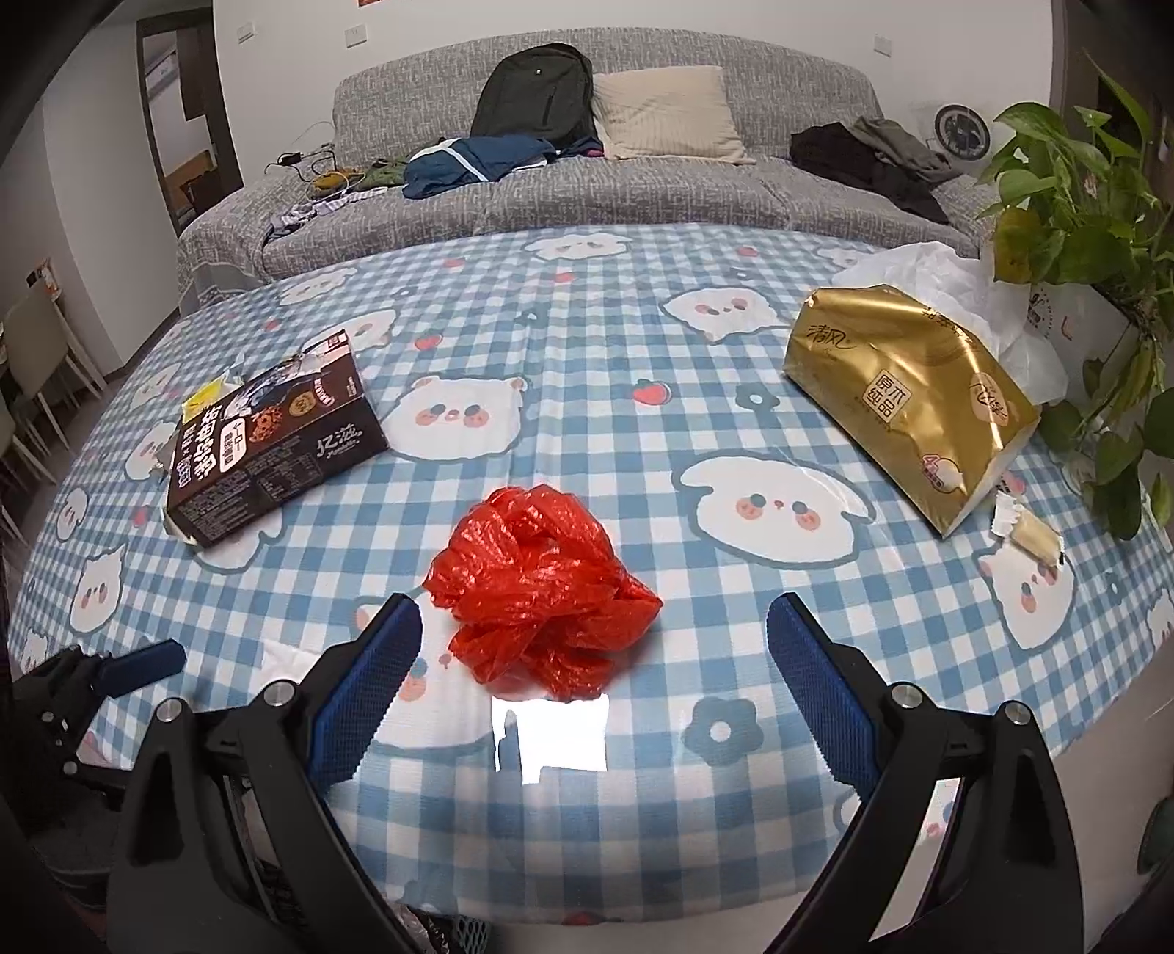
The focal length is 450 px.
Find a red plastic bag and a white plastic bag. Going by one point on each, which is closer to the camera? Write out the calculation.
Red plastic bag: at (536, 588), depth ≈ 14.1 cm
White plastic bag: at (955, 286), depth ≈ 28.9 cm
Comparison: 14.1 < 28.9
Closer: red plastic bag
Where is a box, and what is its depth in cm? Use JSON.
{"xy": [291, 428], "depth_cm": 20.7}
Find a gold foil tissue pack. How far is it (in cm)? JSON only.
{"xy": [915, 389], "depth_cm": 20.4}
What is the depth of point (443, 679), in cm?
17.0
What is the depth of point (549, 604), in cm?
13.9
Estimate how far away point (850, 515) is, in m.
0.216
